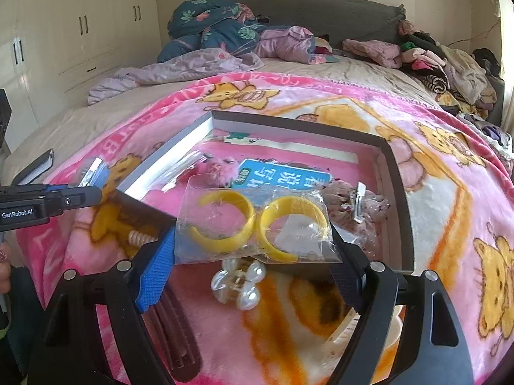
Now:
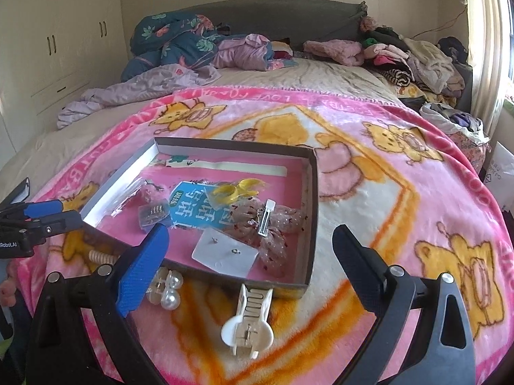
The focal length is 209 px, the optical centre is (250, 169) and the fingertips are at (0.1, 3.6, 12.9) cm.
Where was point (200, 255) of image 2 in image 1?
[286, 241]
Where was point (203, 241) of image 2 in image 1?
[290, 225]
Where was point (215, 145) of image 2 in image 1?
[282, 124]
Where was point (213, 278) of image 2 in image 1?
[306, 269]
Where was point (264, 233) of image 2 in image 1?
[359, 220]
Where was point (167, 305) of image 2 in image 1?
[243, 304]
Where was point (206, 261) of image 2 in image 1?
[295, 249]
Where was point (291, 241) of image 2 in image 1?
[378, 230]
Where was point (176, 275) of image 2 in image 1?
[258, 267]
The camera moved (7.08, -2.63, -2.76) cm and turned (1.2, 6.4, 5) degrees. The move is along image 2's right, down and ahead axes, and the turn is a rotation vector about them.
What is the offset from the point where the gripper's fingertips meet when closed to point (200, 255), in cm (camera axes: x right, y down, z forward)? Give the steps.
In image 1: (286, 241)
Lens distortion: too large to triangulate
Estimated depth ≈ 20.4 cm
Right of the camera ≈ -5.4 cm
Down from the camera ≈ 9.1 cm
Offset = (right, down, depth) − fingertips = (-5.4, 9.1, 20.4) − (0.1, 3.6, 12.9) = (-5.5, 5.5, 7.5) cm
Between the fingers? no
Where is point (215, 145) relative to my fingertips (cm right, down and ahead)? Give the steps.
In image 1: (282, 124)
Lens distortion: small
Without the rotation = (282, 124) rotated by (-1.2, -6.4, -5) degrees = (255, 127)
Parallax in x = 255 − 215 = 40 px
Pixels from centre = 255 − 250 = 5 px
Depth = (focal length × move right − pixels from centre × move ahead) ÷ parallax = (209 × 7.08 − 5 × (-2.76)) ÷ 40 = (1479.72 − (-13.8)) ÷ 40 = 1493.52 ÷ 40 = 37.3 cm
Right of the camera = (x − centre x) × depth ÷ focal length = (215 − 250) × 37.3 ÷ 209 = -6.2 cm
Down from the camera = (y − centre y) × depth ÷ focal length = (145 − 169) × 37.3 ÷ 209 = -4.3 cm
Offset = (right, down, depth) − fingertips = (-6.2, -4.3, 37.3) − (0.1, 3.6, 12.9) = (-6.3, -7.9, 24.4) cm
Between the fingers? no
